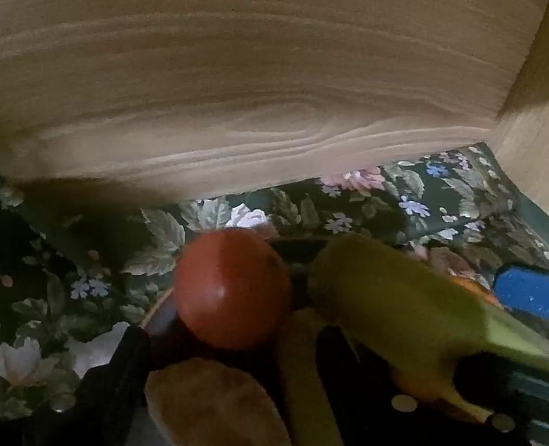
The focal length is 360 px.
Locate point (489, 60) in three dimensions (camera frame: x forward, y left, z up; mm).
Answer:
(270, -210, 157)

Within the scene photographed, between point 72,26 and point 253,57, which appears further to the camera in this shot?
point 253,57

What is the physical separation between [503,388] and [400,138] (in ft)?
0.843

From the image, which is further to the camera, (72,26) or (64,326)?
(64,326)

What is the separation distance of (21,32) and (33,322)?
0.141 m

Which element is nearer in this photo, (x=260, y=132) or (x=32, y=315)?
(x=32, y=315)

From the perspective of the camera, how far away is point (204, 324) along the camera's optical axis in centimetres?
12.6

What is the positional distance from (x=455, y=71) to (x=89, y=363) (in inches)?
13.40

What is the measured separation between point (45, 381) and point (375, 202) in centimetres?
24.1

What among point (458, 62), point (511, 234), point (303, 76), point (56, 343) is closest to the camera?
point (56, 343)

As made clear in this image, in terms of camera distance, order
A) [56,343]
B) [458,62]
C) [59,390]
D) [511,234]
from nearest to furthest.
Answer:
[59,390] < [56,343] < [458,62] < [511,234]

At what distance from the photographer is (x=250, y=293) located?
0.126 m

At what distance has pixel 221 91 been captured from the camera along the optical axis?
188mm

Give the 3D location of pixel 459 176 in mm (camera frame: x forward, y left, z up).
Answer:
(310, -181, 47)

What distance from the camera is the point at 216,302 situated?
0.124m

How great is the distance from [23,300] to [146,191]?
0.100 m

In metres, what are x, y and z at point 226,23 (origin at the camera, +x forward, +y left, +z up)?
(0.159, 0.022, 0.102)

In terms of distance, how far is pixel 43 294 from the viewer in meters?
0.143

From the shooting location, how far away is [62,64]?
0.132 meters

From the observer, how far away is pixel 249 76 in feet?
0.623

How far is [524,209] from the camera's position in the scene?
1.079 feet

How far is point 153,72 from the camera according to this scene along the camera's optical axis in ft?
0.528

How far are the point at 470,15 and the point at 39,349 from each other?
37.0 cm
